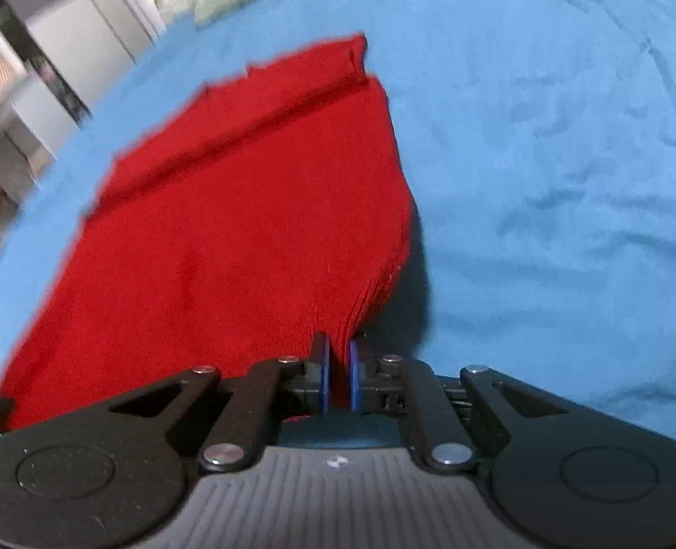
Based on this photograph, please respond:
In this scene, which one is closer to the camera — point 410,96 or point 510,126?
point 510,126

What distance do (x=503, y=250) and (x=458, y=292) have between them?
37 mm

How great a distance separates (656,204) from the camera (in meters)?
0.173

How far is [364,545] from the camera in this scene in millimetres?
42

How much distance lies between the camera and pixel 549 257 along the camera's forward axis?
19.1 cm

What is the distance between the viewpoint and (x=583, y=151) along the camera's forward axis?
0.735ft

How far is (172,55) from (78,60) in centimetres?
61.8

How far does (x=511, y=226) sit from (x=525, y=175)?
0.158 ft

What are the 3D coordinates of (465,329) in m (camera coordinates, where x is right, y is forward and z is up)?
(0.065, 0.190, -0.028)

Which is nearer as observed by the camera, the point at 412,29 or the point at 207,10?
the point at 412,29

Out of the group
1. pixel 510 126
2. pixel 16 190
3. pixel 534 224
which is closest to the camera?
pixel 534 224

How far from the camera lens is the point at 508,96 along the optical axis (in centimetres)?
29.0

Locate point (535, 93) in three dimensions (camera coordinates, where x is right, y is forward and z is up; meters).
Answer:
(0.173, 0.279, 0.156)

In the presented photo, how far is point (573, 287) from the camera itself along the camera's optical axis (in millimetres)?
175

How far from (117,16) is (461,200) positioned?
2244mm

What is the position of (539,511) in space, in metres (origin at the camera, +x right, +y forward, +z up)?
(0.029, 0.043, -0.035)

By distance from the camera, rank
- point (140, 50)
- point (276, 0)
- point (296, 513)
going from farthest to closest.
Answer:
point (140, 50) → point (276, 0) → point (296, 513)

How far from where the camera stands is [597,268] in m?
0.173

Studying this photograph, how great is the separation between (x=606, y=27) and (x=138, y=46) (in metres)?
2.204

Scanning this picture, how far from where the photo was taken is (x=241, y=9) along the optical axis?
116.7cm

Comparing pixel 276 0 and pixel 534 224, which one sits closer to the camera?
pixel 534 224

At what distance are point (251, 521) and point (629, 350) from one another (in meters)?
0.180

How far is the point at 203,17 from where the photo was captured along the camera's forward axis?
1185mm
